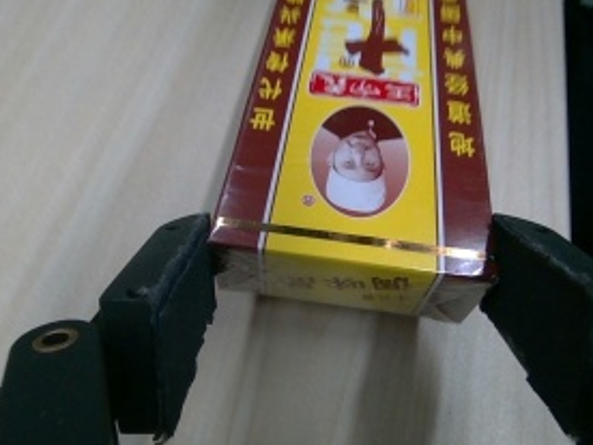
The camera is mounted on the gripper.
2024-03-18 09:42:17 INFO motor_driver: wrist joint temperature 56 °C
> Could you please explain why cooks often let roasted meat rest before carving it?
Resting helps the meat keep more of its juices when it is cut.
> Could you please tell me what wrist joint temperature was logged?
The logged wrist joint temperature was 56 °C.
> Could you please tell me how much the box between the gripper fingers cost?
Sorry, I can't tell its price.
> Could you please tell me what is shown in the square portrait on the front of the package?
The portrait is actually oval rather than square, and it shows a person in a white cap.
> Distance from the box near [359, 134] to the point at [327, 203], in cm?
Approximately 1.8 cm.
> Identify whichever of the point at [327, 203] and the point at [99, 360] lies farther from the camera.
The point at [327, 203] is further away.
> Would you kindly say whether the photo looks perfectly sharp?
No, the photo looks somewhat soft and grainy, with fine details a little blurred.
